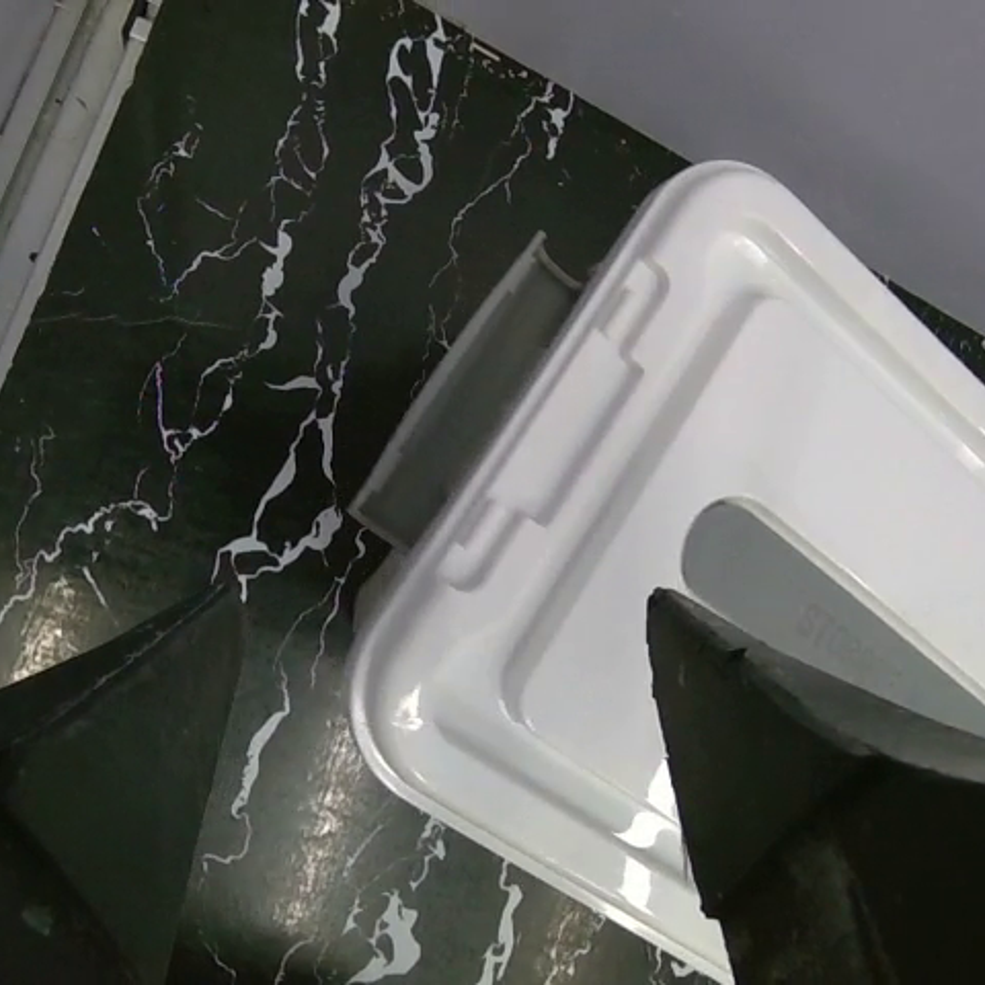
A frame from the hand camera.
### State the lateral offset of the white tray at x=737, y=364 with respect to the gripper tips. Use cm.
About 8.7 centimetres right, I think.

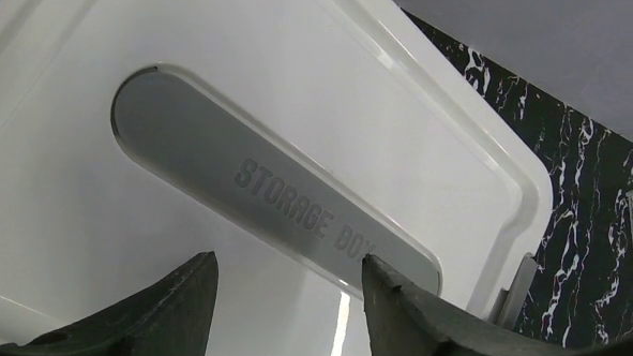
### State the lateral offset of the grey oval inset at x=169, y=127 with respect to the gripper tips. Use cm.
About 4.0 centimetres left, I think.

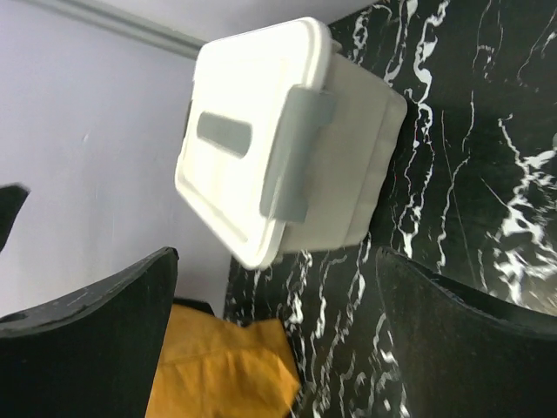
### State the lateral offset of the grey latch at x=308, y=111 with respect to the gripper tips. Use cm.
About 2.2 centimetres right, I think.

